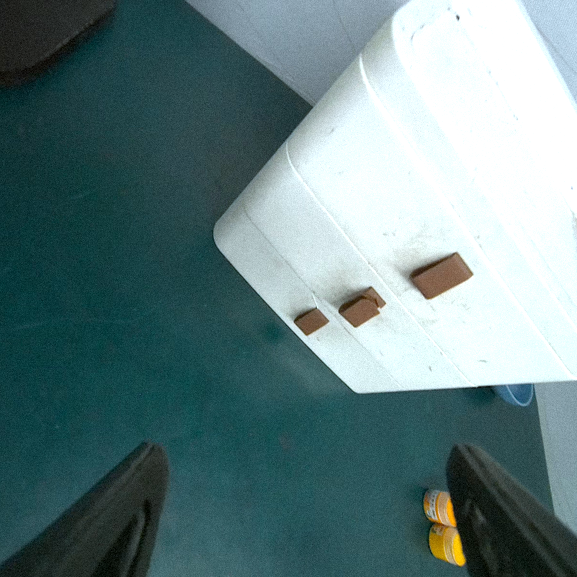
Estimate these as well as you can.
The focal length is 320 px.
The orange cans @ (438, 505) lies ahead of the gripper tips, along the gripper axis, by 0.18 metres.
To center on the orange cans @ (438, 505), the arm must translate right.
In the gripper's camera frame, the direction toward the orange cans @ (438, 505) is down.
